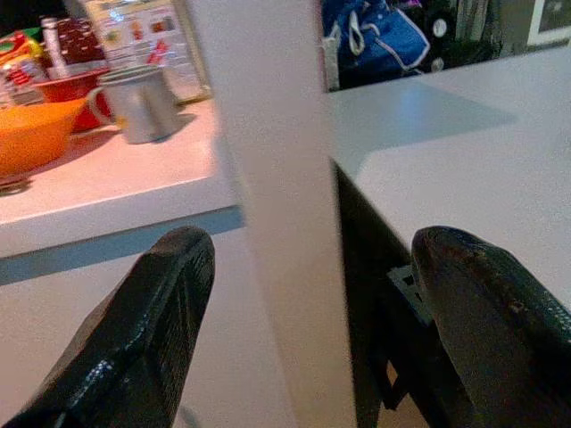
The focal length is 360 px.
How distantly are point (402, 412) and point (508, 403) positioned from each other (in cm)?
96.3

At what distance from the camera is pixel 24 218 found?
0.328m

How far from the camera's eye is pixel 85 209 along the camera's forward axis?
32.9 cm

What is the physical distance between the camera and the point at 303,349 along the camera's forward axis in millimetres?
489

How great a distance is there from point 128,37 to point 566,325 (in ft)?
2.125

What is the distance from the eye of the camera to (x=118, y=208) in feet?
1.085

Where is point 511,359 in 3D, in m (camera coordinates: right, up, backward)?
(0.040, -0.026, -0.063)

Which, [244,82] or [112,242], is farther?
[112,242]

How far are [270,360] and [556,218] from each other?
14.68 inches

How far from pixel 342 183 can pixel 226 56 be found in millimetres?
246

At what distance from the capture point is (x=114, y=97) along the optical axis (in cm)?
44.2

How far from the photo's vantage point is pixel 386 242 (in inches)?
14.38

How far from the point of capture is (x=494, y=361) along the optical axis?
68mm

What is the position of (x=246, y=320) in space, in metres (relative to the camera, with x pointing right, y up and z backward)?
(-0.047, -0.137, -0.448)

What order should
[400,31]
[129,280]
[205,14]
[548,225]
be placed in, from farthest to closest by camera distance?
[400,31], [548,225], [205,14], [129,280]

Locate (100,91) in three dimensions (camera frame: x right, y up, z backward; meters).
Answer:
(-0.259, 0.166, -0.507)

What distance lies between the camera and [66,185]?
381 mm

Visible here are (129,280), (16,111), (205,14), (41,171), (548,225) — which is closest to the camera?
(129,280)

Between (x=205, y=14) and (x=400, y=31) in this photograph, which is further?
(x=400, y=31)

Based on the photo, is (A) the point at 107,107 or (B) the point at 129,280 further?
(A) the point at 107,107

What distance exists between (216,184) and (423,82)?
25.28 inches

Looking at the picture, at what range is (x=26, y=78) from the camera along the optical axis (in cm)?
64.7

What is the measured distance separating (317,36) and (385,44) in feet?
2.362
